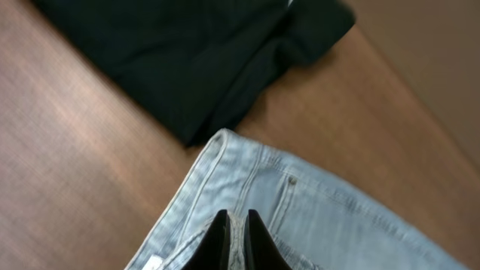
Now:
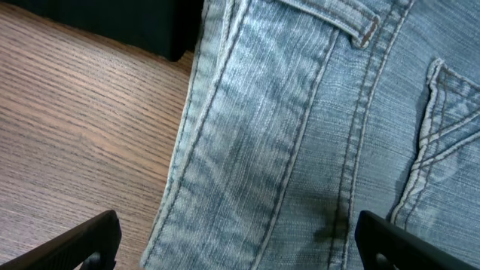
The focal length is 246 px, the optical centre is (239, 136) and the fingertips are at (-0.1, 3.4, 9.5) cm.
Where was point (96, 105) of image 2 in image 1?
[127, 148]
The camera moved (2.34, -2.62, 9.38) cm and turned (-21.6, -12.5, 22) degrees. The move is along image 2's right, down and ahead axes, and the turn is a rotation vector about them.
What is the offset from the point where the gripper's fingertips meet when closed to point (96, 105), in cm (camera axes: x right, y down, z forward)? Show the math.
Match in image 1: (127, 148)
Lens distortion: small
With the camera's turn undone = (127, 148) rotated by (21.6, 12.5, -22) degrees = (179, 87)
Shift in x = 179 - 96 = 83 px
Pixels from centre = 179 - 239 = -60 px
Depth = (focal length · move right - pixels from centre · move ahead) / shift = (246 · 2.34 - (-60) · 9.38) / 83 = (575.64 - (-562.8)) / 83 = 1138.44 / 83 = 13.7 cm
Right of the camera = (x - centre x) · depth / focal length = (96 - 239) · 13.7 / 246 = -8.0 cm
Down from the camera = (y - centre y) · depth / focal length = (105 - 136) · 13.7 / 246 = -1.7 cm
From the fingertips = (right, down, depth) - fingertips = (-8.0, -1.7, 13.7) - (-0.1, 3.4, 9.5) = (-7.9, -5.1, 4.2) cm
Is that point where the fingertips would close? no
